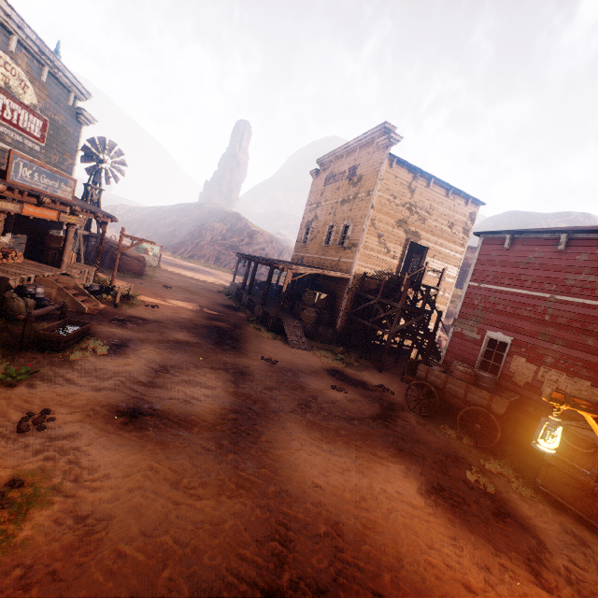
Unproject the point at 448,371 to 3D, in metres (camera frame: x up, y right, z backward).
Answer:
(-2.58, 5.35, -10.67)

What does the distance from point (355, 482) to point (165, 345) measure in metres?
7.40

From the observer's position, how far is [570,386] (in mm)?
8844

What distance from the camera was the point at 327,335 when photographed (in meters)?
17.2

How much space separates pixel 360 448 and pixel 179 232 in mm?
70878

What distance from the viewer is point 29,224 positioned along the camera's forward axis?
1258 cm

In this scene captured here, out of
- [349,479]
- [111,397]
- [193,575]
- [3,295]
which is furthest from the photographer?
[3,295]

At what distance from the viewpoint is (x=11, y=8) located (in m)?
9.00

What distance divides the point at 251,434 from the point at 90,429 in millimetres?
2952

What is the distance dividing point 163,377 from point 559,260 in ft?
41.6

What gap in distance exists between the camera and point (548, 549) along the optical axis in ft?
17.6

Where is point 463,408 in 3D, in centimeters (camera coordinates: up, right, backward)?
(-345, 518, -938)

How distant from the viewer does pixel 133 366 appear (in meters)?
7.95

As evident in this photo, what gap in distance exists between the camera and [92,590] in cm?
299

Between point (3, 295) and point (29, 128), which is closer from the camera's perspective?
point (3, 295)

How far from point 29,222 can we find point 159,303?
6.15m

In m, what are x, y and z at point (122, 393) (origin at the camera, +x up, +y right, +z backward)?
(-2.08, -3.86, -6.55)

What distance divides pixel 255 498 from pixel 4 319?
9007 mm

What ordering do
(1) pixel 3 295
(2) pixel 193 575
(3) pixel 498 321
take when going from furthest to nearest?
(3) pixel 498 321 → (1) pixel 3 295 → (2) pixel 193 575

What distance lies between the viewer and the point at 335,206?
20.7m

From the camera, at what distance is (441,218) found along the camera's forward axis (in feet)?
61.6

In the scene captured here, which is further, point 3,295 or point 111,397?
point 3,295

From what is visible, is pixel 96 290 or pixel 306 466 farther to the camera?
pixel 96 290
